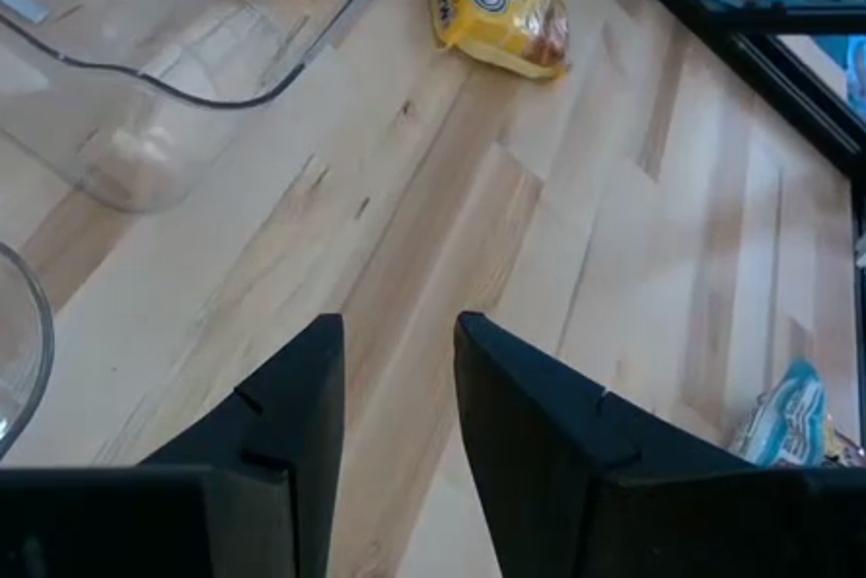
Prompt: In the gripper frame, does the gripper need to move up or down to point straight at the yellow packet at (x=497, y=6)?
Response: up

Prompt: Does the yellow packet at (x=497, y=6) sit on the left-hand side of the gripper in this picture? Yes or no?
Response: no

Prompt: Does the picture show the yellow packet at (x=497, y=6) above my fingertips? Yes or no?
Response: yes

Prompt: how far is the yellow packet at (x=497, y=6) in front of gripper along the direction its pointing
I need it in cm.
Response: ~32.3 cm

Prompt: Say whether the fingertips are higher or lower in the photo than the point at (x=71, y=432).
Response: higher

